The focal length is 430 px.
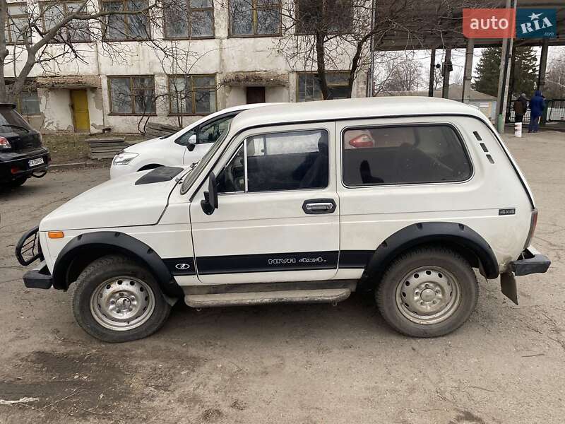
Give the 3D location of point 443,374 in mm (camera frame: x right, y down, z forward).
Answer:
(1174, 1184, 3104)

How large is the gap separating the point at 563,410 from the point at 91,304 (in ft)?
11.5

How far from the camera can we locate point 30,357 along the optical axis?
11.3 ft

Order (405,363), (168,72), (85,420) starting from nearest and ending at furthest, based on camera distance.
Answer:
(85,420)
(405,363)
(168,72)

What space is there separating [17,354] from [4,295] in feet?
4.45

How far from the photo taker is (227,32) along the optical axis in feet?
63.3

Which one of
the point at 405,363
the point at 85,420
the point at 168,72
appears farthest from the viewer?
the point at 168,72

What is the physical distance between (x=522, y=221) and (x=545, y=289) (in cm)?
151

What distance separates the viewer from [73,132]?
72.2ft

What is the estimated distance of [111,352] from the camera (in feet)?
11.5

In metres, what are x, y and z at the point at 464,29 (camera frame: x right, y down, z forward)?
(5.83, -5.85, 13.68)

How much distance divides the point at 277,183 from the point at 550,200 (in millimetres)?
6702

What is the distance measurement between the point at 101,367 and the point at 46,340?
2.52 ft

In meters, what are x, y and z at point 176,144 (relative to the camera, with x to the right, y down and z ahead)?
(-1.90, -1.21, 7.68)

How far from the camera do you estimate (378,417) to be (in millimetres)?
2701

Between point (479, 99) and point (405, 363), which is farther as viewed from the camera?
point (479, 99)

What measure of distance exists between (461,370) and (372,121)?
197 cm

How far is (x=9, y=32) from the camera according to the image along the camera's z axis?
68.0ft

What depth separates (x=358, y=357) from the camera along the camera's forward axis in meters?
3.35

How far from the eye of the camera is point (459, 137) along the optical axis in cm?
330

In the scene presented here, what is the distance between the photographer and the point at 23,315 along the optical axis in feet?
13.6

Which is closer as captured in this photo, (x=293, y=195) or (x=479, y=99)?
(x=293, y=195)

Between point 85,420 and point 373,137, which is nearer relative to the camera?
point 85,420
